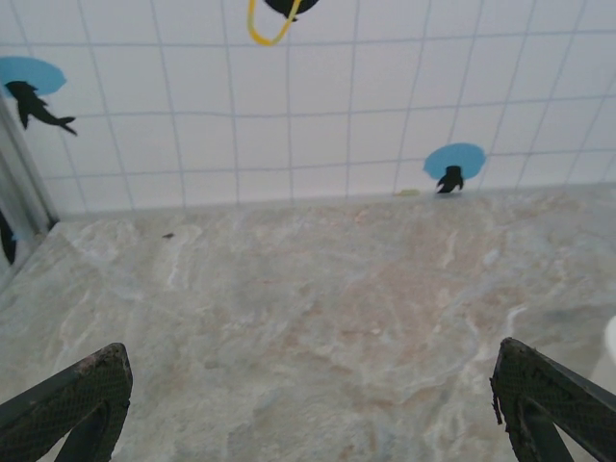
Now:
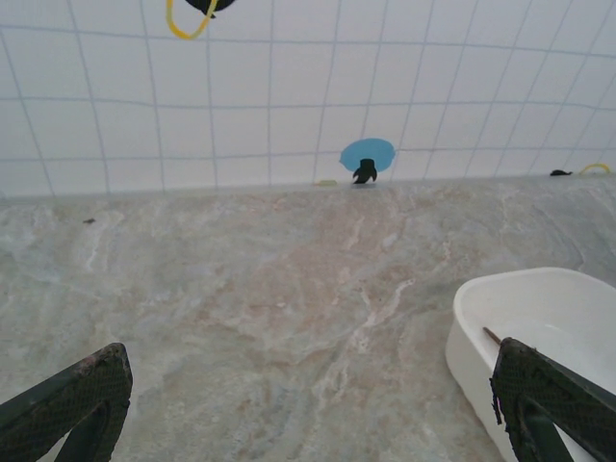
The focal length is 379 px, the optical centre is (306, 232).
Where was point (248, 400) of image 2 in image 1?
[351, 446]
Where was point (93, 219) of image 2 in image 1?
[172, 234]
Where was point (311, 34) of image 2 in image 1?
[398, 31]
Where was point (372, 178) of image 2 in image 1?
[458, 187]
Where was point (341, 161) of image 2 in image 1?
[425, 169]
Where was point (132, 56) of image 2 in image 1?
[212, 66]
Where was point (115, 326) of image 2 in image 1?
[199, 350]
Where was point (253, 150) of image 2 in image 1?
[331, 159]
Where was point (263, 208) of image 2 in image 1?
[344, 221]
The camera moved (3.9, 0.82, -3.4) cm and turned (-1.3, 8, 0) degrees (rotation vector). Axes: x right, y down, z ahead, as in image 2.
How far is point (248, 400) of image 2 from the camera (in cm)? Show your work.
Same point in image 1: (351, 446)
Lens distortion: small
Without the rotation = (351, 446) rotated by (1.3, -8, 0) degrees = (298, 433)
Parallax in x = 298 - 248 = 50 px
Pixels from centre = 298 - 306 = -8 px
Depth = (focal length * move right - pixels from centre * move ahead) / parallax = (379 * 3.9 - (-8) * (-3.4)) / 50 = (1478.1 - 27.2) / 50 = 1450.9 / 50 = 29.0 cm
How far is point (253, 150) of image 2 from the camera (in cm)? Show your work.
Same point in image 1: (331, 159)
Lens distortion: small
Without the rotation = (331, 159) rotated by (1.3, -8, 0) degrees = (278, 150)
Parallax in x = 278 - 253 = 25 px
Pixels from centre = 278 - 306 = -28 px
Depth = (focal length * move right - pixels from centre * move ahead) / parallax = (379 * 3.9 - (-28) * (-3.4)) / 25 = (1478.1 - 95.2) / 25 = 1382.9 / 25 = 55.3 cm
